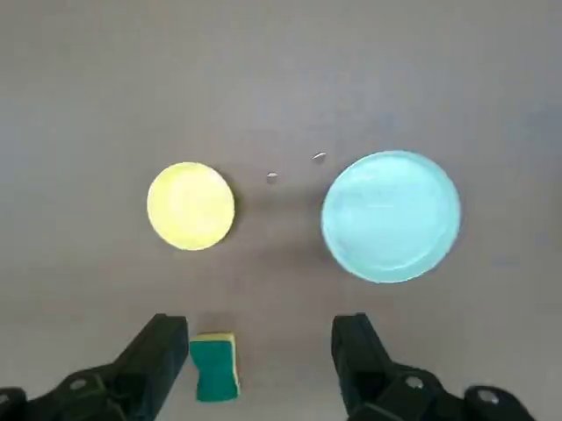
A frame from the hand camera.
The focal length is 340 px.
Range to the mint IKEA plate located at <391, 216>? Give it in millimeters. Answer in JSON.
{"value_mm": 476}

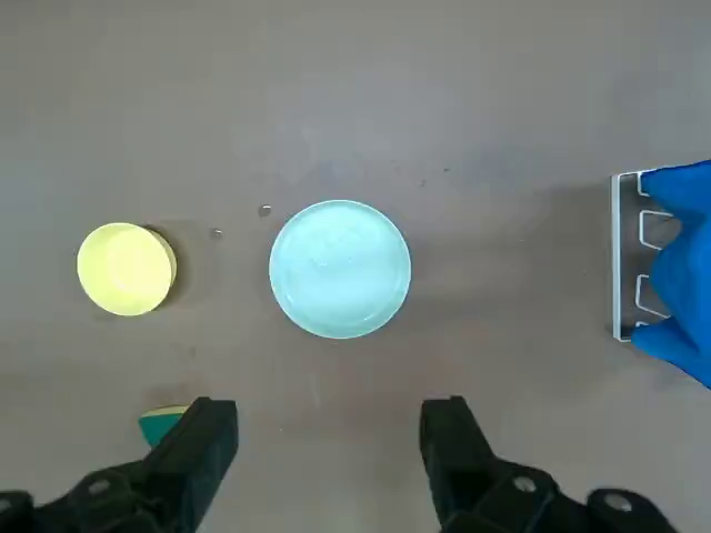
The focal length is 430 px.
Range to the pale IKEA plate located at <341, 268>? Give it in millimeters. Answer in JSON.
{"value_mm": 574}

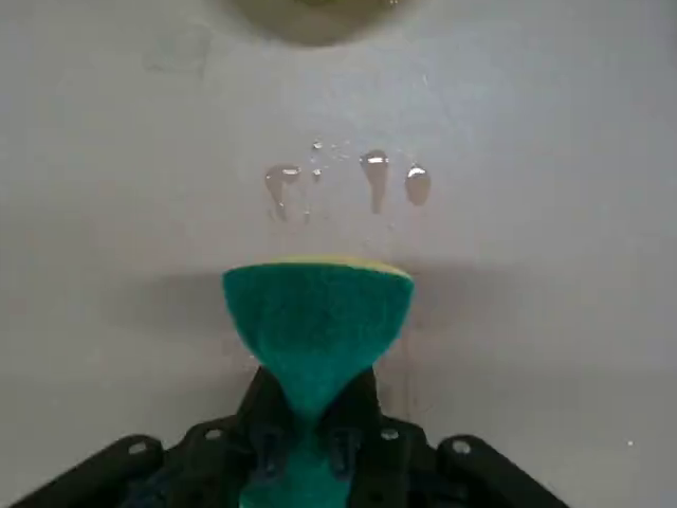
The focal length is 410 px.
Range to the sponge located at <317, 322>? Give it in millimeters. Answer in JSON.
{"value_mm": 125}

